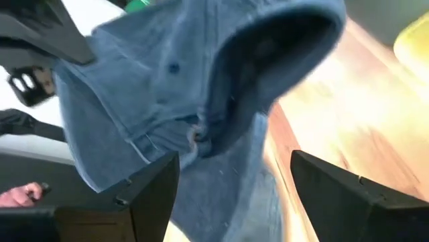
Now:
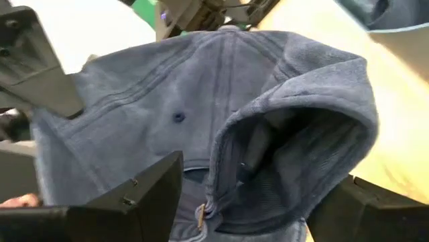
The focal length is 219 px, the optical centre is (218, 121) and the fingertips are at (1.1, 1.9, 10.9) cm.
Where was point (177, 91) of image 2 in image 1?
[172, 45]
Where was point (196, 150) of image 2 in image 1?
[189, 97]
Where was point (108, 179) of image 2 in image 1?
[119, 111]
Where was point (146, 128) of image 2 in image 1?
[148, 79]
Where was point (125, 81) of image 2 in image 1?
[130, 42]
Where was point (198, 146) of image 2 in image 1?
[192, 94]
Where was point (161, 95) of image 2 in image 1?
[160, 51]
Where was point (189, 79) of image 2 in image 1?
[181, 33]
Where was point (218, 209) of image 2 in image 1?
[208, 132]
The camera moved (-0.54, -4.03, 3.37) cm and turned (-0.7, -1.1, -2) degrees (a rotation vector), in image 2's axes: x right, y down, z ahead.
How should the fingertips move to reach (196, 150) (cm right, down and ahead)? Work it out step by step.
Match in image 1: (189, 97)
Lens distortion: small
With the camera's turn undone = (189, 97) rotated by (0.7, 1.1, 2) degrees = (194, 93)
Parallax in y = 93 − 150 = -57 px
Pixels from centre = 93 − 121 = -28 px
Depth = (focal length × move down − pixels from centre × move ahead) / parallax = (219 × (-4.03) − (-28) × 3.37) / (-57) = (-882.57 − (-94.36)) / (-57) = -788.21 / (-57) = 13.8 cm
Right of the camera = (x − centre x) × depth / focal length = (196 − 218) × 13.8 / 219 = -1.4 cm
Down from the camera = (y − centre y) × depth / focal length = (150 − 121) × 13.8 / 219 = 1.8 cm
From the fingertips = (right, down, depth) − fingertips = (-1.4, 1.8, 13.8) − (1.1, 1.9, 10.9) = (-2.5, -0.1, 2.9) cm
Between the fingers? no
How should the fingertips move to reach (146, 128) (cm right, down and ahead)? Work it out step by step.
Match in image 1: (148, 79)
Lens distortion: small
With the camera's turn undone = (148, 79) rotated by (0.7, 1.1, 2) degrees = (154, 74)
Parallax in y = 74 − 128 = -54 px
Pixels from centre = 74 − 121 = -47 px
Depth = (focal length × move down − pixels from centre × move ahead) / parallax = (219 × (-4.03) − (-47) × 3.37) / (-54) = (-882.57 − (-158.39)) / (-54) = -724.18 / (-54) = 13.4 cm
Right of the camera = (x − centre x) × depth / focal length = (146 − 218) × 13.4 / 219 = -4.4 cm
Down from the camera = (y − centre y) × depth / focal length = (128 − 121) × 13.4 / 219 = 0.4 cm
From the fingertips = (right, down, depth) − fingertips = (-4.4, 0.4, 13.4) − (1.1, 1.9, 10.9) = (-5.5, -1.5, 2.5) cm
Between the fingers? no
